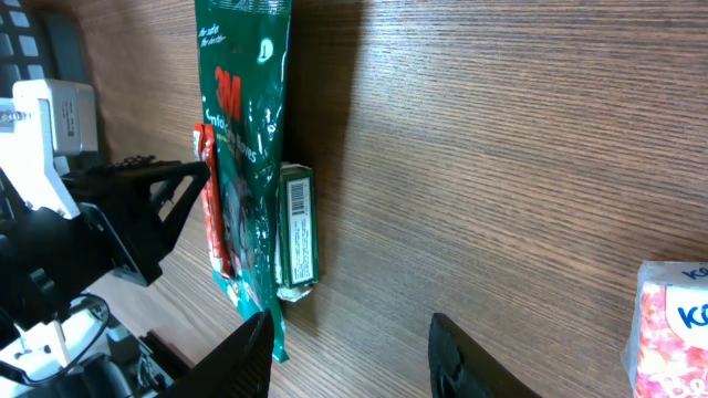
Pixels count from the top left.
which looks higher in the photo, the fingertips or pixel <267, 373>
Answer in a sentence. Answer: In the photo, the fingertips appear higher than pixel <267, 373>.
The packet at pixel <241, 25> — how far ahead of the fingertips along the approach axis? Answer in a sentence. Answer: Moving straight along its axis, the tool tip reaches the level of the packet at pixel <241, 25> after 17.8 centimeters.
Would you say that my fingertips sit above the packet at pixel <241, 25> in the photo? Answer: No.
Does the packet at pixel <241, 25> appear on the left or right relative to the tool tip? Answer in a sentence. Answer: Measured against the claw, the packet at pixel <241, 25> lies left.
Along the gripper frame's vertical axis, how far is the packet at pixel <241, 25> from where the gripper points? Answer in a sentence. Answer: The TCP, moving up or down in the tool frame to center on the packet at pixel <241, 25>, needs to go 7.7 centimeters up.
